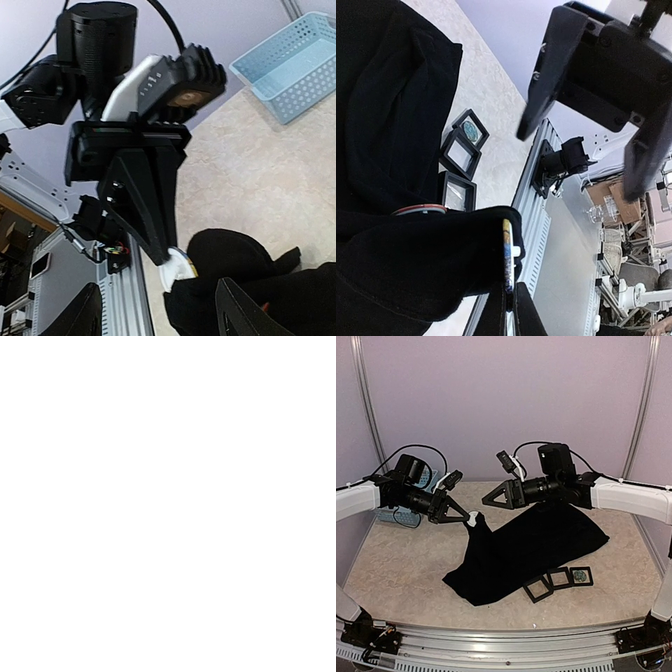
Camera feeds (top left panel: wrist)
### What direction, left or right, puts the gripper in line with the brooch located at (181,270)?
Right.

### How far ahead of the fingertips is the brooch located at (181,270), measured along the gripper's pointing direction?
~36 mm.

